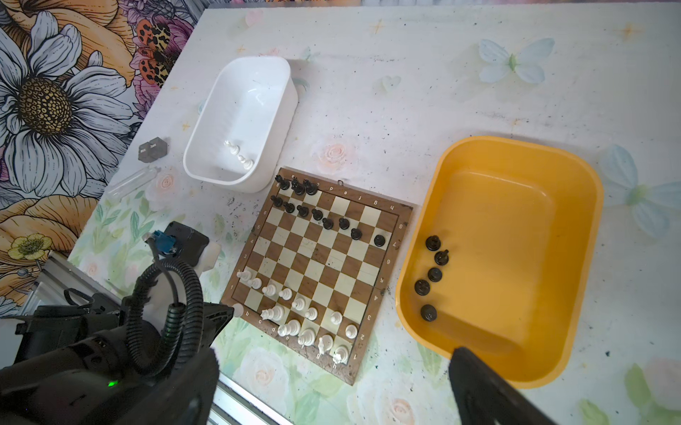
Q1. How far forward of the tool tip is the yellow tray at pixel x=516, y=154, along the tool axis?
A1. 0.232m more.

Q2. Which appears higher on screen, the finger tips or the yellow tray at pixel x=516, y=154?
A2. The yellow tray at pixel x=516, y=154 is higher in the shot.

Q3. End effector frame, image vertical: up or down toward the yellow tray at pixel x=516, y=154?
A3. I'd say up.

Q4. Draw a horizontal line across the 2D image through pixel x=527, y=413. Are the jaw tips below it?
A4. No.

